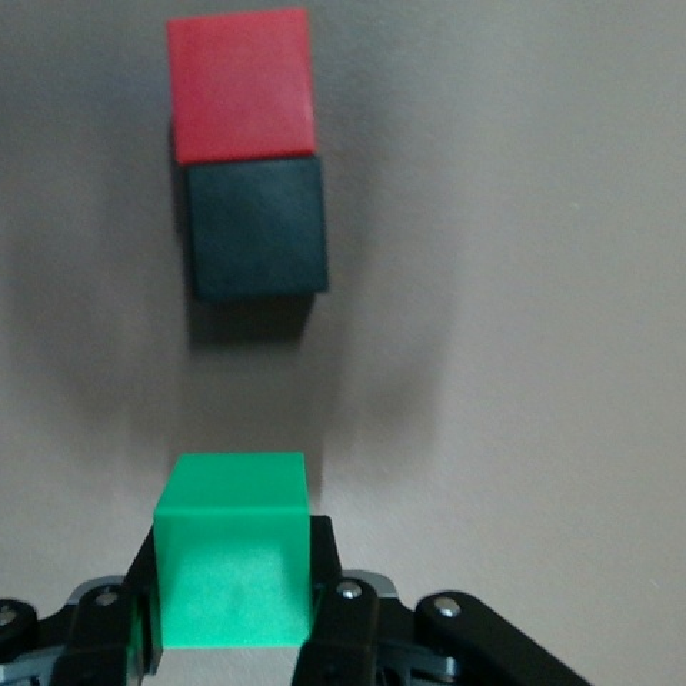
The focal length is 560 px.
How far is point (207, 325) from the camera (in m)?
0.176
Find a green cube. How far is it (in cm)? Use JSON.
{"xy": [232, 515], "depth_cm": 12.4}
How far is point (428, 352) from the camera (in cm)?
17.8
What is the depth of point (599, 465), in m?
0.182
